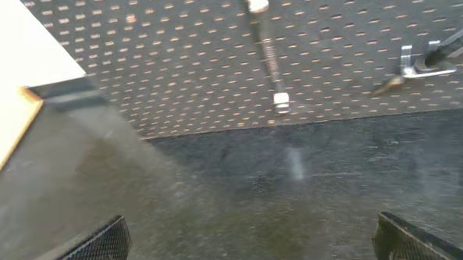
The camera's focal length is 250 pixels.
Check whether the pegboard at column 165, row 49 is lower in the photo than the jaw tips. No.
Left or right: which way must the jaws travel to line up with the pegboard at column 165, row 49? In this image, the pegboard at column 165, row 49 sits on the gripper's left.
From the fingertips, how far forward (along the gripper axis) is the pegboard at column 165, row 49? The forward distance from the fingertips along the gripper's axis to the pegboard at column 165, row 49 is 0.271 meters.
